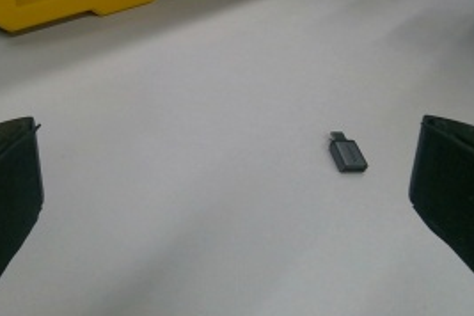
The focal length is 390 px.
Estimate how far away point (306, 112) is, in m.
0.239
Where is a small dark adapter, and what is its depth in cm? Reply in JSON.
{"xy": [347, 153], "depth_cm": 20.9}
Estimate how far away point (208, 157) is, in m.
0.202
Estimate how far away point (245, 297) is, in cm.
15.1
